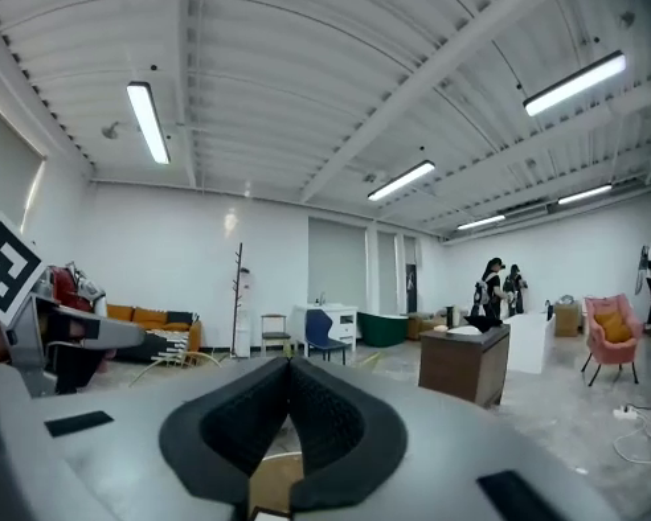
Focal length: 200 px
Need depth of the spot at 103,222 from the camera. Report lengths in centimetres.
Looking through the camera, the spot at 103,222 is about 207.1 centimetres away.
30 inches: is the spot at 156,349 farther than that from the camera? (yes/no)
Yes
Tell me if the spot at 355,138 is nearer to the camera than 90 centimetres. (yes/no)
No
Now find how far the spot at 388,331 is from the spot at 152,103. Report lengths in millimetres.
The distance separating the spot at 152,103 and the spot at 388,331 is roughly 4587 millimetres.
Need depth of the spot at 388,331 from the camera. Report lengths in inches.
The estimated depth of the spot at 388,331 from the camera is 145.4 inches.
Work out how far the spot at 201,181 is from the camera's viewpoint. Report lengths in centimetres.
The estimated depth of the spot at 201,181 from the camera is 281.6 centimetres.
